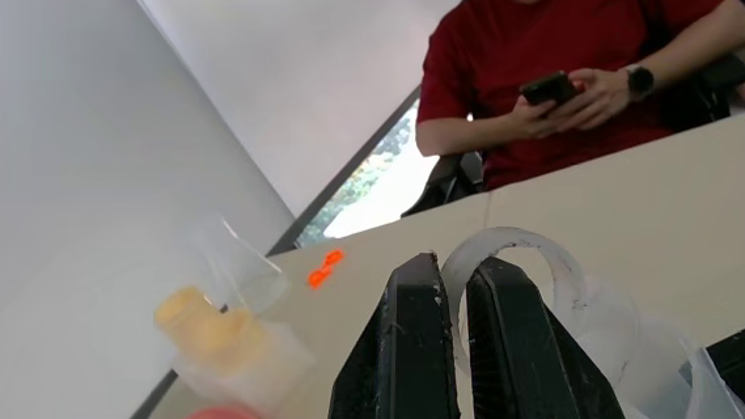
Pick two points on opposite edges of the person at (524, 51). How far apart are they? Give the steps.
Actual span ≈ 51.3 cm
Opposite edges: (430, 36), (687, 78)
Span in the image = √((687 − 430)² + (78 − 36)²) = 260 px
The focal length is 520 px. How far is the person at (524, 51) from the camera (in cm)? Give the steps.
Depth = focal length × actual span / span in the image = 520 × 51.3 / 260 = 102.6 cm
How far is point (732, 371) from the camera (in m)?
0.14
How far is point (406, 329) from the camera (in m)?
0.07
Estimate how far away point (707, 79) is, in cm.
87.7
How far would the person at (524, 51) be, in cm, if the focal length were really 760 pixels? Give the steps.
Depth = focal length × actual span / span in the image = 760 × 51.3 / 260 = 150.0 cm
